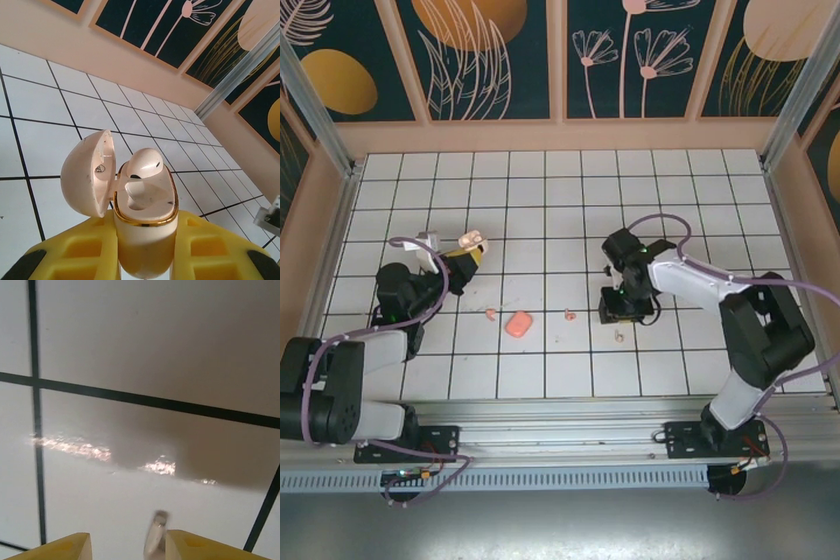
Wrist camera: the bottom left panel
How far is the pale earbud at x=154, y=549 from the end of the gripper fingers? 4.4 centimeters away.
